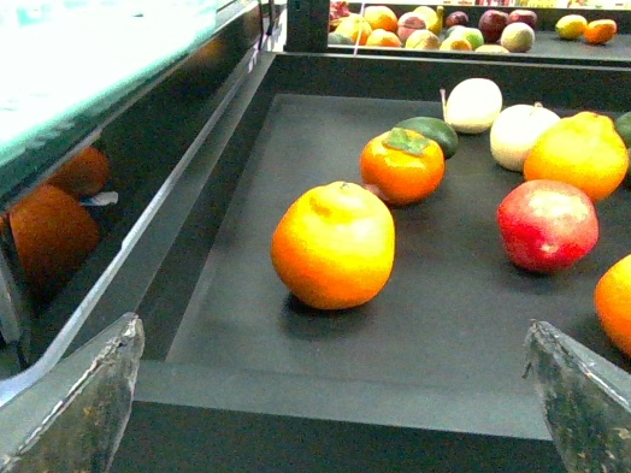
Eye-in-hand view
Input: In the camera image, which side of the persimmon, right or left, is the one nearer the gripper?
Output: left
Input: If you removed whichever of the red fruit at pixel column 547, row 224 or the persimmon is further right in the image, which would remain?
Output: the persimmon
